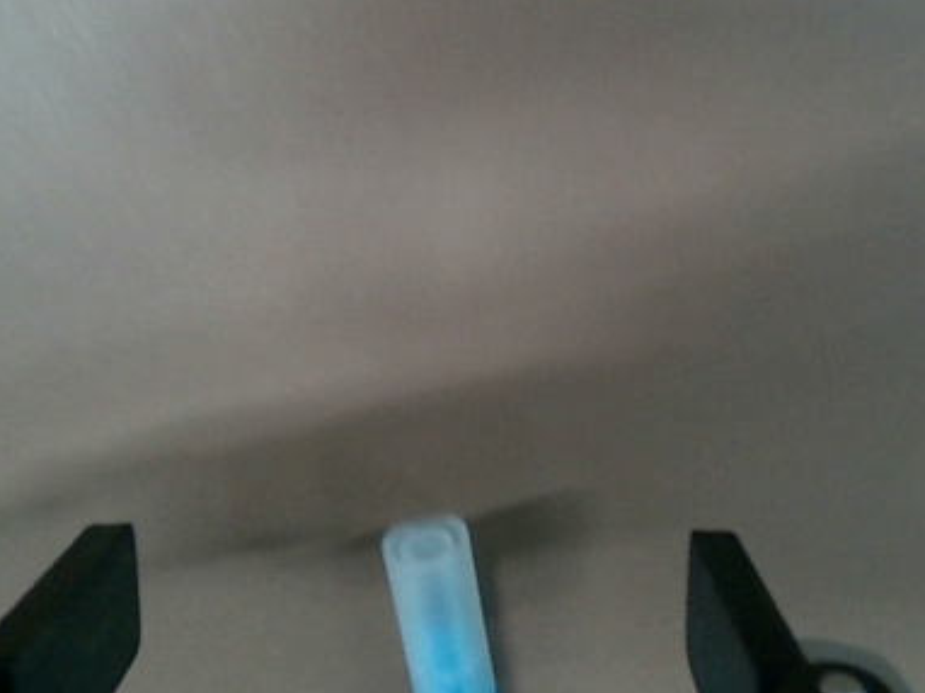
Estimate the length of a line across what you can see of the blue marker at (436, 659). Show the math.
Physical size ~ 1.5 cm
Edges: (408, 665), (487, 651)
Apparent size = sqrt((487 - 408)**2 + (665 - 651)**2) = 80 px
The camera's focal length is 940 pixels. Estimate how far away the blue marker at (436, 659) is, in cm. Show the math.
Distance from the camera = focal length * physical size / apparent size = 940 * 1.5 / 80 = 17.6 cm
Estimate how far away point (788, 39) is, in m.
0.156
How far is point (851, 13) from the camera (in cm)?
15.5
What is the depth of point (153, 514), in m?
0.171
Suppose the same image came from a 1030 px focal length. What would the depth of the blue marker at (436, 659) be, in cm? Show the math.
Distance from the camera = focal length * physical size / apparent size = 1030 * 1.5 / 80 = 19.3 cm
